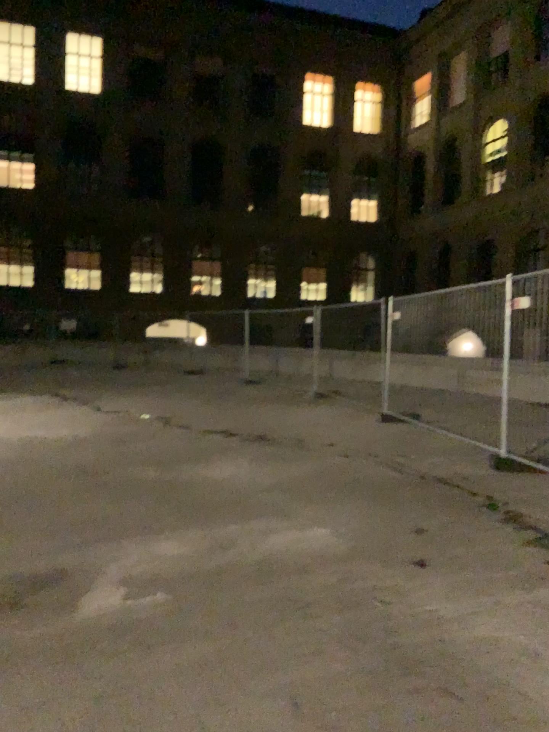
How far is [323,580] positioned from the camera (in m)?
3.19

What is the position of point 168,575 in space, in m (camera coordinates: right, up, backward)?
(-0.55, -1.15, -3.25)

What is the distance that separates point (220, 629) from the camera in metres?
2.63

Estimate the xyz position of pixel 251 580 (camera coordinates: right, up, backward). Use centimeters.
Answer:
(-11, -115, -318)

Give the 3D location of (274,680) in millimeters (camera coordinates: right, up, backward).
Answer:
(4, -1180, -2242)

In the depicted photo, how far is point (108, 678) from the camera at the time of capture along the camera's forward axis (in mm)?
2258

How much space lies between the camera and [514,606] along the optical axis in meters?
2.93

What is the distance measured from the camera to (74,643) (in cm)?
251

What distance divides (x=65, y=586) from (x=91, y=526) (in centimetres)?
98

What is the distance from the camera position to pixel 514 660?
2.41 meters

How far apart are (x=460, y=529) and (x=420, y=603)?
4.35 ft

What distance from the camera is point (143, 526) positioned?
407 cm

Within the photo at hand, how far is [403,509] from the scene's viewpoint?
15.0ft

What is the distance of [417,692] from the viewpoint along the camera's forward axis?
2174 mm
